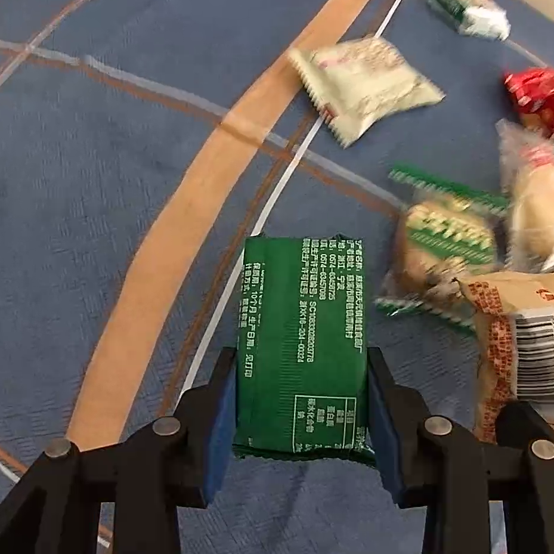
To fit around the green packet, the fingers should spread 1.6in.
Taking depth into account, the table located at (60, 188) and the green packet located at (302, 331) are 4.7in apart.
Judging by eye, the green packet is 4.3in from the camera.
